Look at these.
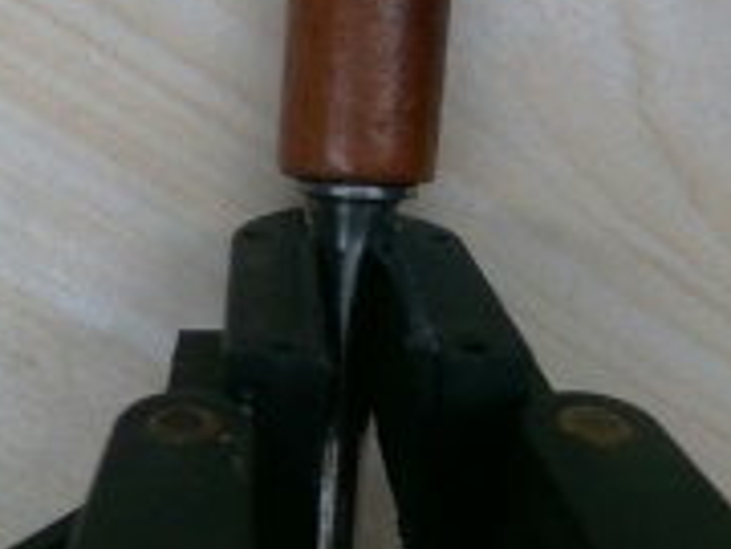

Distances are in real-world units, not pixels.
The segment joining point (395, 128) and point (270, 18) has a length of 3.4 cm.
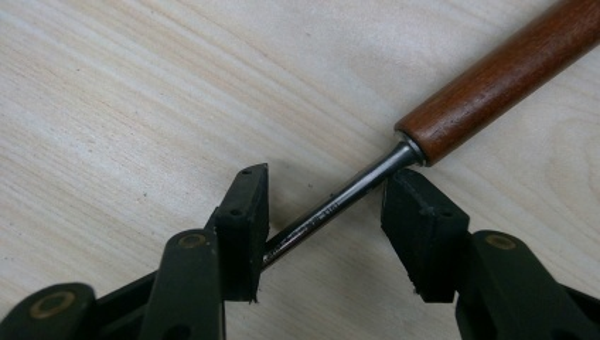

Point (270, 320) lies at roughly 11.7 cm from the camera.
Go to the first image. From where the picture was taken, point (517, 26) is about 11.0 cm away.
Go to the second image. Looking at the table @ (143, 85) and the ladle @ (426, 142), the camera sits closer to the ladle.
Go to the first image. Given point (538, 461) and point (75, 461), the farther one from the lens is point (75, 461).
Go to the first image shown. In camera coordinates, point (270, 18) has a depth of 10.6 cm.
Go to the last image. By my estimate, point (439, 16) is 10.5 cm from the camera.
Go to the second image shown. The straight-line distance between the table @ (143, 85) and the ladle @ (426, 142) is 9.8 cm.
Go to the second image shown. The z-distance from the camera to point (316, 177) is 11.1 cm.
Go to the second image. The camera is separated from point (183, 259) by 6.1 cm.
